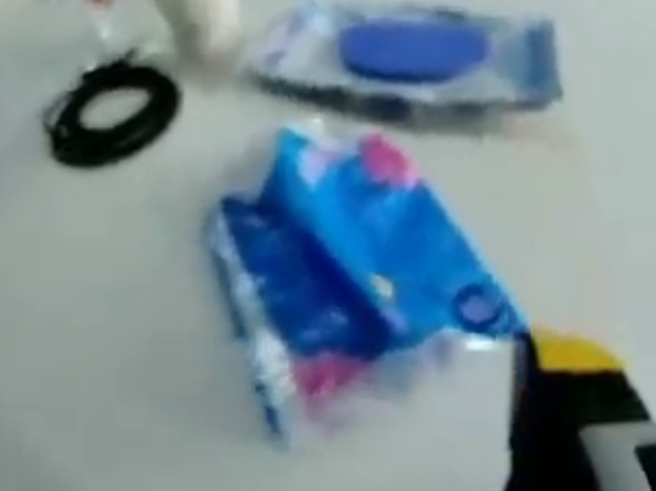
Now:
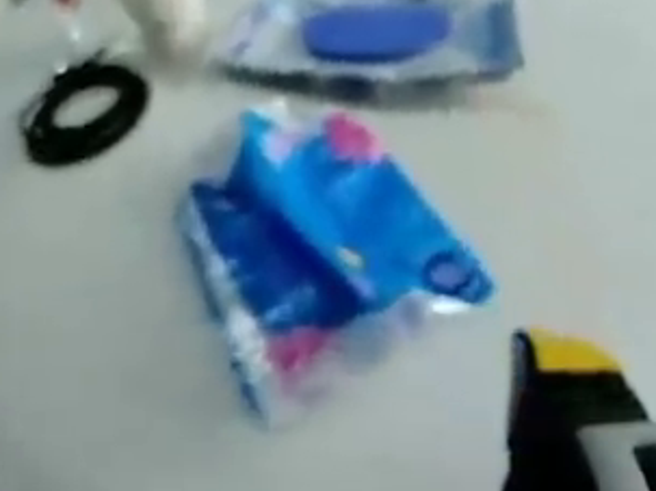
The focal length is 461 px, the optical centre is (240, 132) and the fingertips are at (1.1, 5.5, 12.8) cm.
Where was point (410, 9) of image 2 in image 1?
[448, 28]
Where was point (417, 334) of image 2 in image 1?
[446, 369]
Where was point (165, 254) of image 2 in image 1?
[191, 267]
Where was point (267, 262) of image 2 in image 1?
[298, 286]
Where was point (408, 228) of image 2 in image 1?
[439, 255]
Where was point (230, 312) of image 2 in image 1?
[256, 333]
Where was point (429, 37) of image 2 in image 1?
[467, 60]
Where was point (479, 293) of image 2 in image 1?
[507, 328]
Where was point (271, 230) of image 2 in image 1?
[304, 252]
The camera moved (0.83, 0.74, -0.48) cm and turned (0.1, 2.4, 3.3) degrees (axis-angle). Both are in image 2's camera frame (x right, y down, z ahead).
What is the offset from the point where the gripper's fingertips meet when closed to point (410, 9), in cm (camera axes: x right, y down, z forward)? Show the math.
In image 1: (448, 28)
Lens distortion: too large to triangulate
Depth by eye: about 30.9 cm
Right of the camera: about 12.3 cm
Down from the camera: about -8.9 cm
Offset = (right, down, depth) - fingertips = (12.3, -8.9, 30.9) - (1.1, 5.5, 12.8) = (11.2, -14.4, 18.1) cm
Between the fingers? no
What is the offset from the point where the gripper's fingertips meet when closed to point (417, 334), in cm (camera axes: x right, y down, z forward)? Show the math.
In image 1: (446, 369)
Lens distortion: too large to triangulate
Depth by eye: about 15.9 cm
Right of the camera: about 6.9 cm
Down from the camera: about 7.9 cm
Offset = (right, down, depth) - fingertips = (6.9, 7.9, 15.9) - (1.1, 5.5, 12.8) = (5.8, 2.4, 3.1) cm
Between the fingers? no
